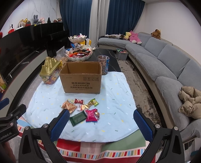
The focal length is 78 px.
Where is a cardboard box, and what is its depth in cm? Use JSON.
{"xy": [81, 81], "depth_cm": 41.3}
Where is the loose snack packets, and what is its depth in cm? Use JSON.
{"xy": [81, 109], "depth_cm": 39.9}
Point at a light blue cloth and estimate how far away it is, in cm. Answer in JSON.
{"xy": [113, 87], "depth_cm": 54.1}
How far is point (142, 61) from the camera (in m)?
1.070
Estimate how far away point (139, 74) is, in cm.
142.5
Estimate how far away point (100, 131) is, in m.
0.322
